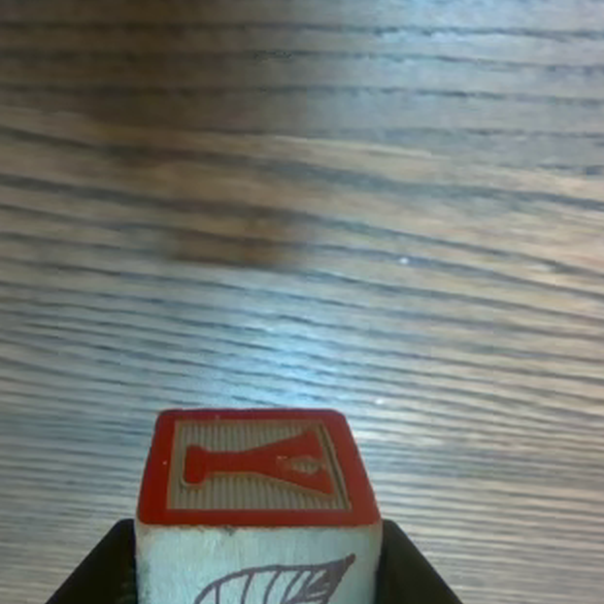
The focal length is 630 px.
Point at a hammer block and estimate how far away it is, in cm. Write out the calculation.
Position in the image: (259, 525)
Endpoints: (136, 544), (379, 544)
Span in the image = 379 - 136 = 243 px
Real span ≈ 2.9 cm
Depth = focal length × real span / span in the image = 630 × 2.9 / 243 = 7.5 cm
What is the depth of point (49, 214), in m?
0.13
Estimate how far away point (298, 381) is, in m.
0.15
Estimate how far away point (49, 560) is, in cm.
18.4
